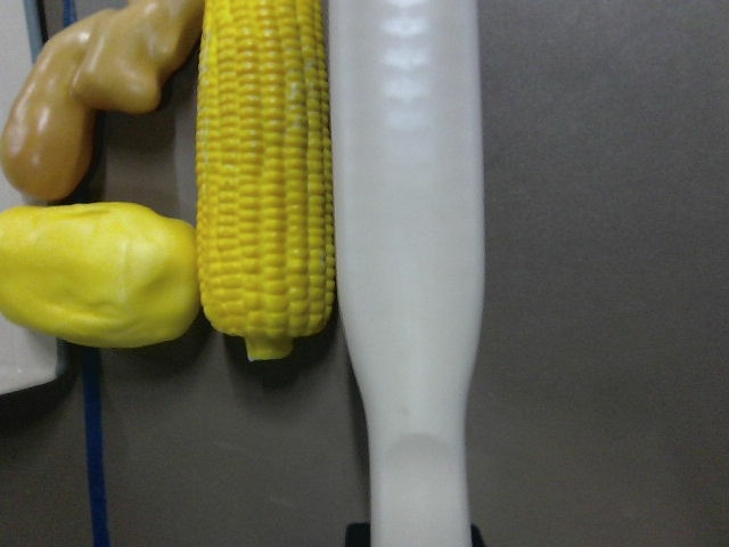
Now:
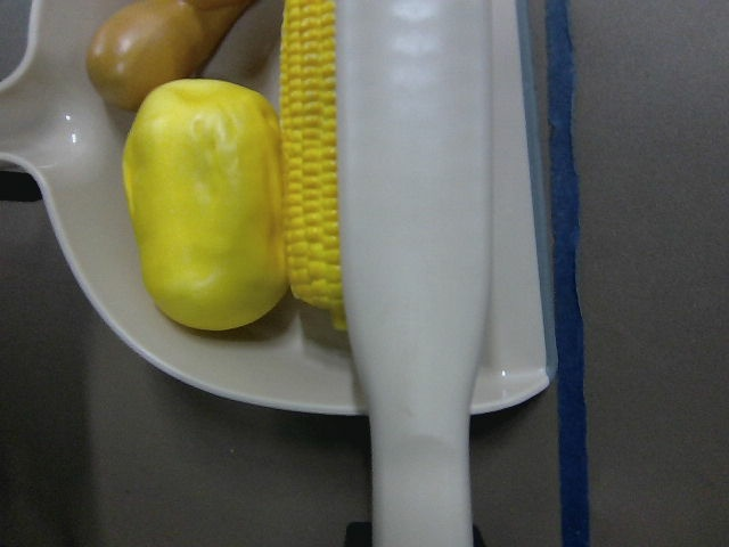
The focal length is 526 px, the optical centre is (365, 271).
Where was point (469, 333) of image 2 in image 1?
moved
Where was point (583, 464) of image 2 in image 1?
[95, 437]
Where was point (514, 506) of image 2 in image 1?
[54, 473]
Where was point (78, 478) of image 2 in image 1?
out of view
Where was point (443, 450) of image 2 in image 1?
moved
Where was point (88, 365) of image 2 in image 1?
out of view
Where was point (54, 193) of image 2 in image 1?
out of view
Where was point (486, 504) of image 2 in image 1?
[37, 473]
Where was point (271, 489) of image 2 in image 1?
out of view
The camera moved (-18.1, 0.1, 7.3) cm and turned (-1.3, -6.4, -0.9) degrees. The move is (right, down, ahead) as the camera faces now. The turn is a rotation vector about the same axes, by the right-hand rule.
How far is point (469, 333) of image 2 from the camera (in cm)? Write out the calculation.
Match in image 1: it moved, so can't triangulate
Depth ≈ 12.5 cm
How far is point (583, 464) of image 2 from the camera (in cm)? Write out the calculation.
Match in image 1: (95, 437)
Lens distortion: small
Without the rotation = (95, 437) rotated by (1.3, 6.4, 0.9) degrees = (165, 413)
Disparity in x = 165 - 583 = -418 px
Pixels from centre = 165 - 365 = -200 px
Depth = (focal length * move right - pixels from centre * move ahead) / disparity = (526 * (-18.1) - (-200) * 7.3) / (-418) = (-9520.6 - (-1460)) / (-418) = -8060.6 / (-418) = 19.3 cm
